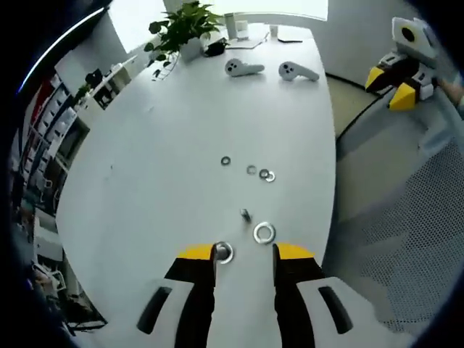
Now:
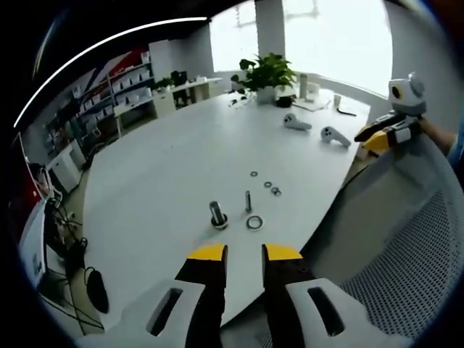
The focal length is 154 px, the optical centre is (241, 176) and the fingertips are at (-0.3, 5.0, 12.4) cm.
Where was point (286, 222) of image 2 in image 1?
[298, 213]
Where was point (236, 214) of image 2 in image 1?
[236, 231]
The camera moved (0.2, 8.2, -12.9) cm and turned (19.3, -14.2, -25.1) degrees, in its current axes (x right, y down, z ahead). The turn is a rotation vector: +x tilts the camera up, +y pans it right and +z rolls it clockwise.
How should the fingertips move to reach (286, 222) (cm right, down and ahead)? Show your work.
In image 1: (298, 213)
Lens distortion: small
Corrected for the turn = (298, 213) rotated by (-19.3, 14.2, 25.1) degrees = (320, 324)
Parallax in y = 324 - 222 = 102 px
Pixels from centre = 324 - 176 = 148 px
Depth = (focal length × move down - pixels from centre × move ahead) / parallax = (154 × 8.2 - 148 × (-12.9)) / 102 = (1262.8 - (-1909.2)) / 102 = 3172 / 102 = 31.1 cm
Right of the camera ≈ 9.6 cm
Down from the camera ≈ 10.0 cm
Offset = (right, down, depth) - fingertips = (9.6, 10.0, 31.1) - (-0.3, 5.0, 12.4) = (9.9, 5.0, 18.7) cm
Would closing now pinch that exact spot? no
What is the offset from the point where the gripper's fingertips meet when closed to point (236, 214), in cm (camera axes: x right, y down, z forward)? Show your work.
In image 1: (236, 231)
Lens distortion: small
Corrected for the turn = (236, 231) rotated by (-19.3, 14.2, 25.1) degrees = (236, 299)
Parallax in y = 299 - 214 = 85 px
Pixels from centre = 299 - 176 = 123 px
Depth = (focal length × move down - pixels from centre × move ahead) / parallax = (154 × 8.2 - 123 × (-12.9)) / 85 = (1262.8 - (-1586.7)) / 85 = 2849.5 / 85 = 33.5 cm
Right of the camera ≈ -1.2 cm
Down from the camera ≈ 8.6 cm
Offset = (right, down, depth) - fingertips = (-1.2, 8.6, 33.5) - (-0.3, 5.0, 12.4) = (-0.9, 3.6, 21.1) cm
Would closing now pinch that exact spot? no
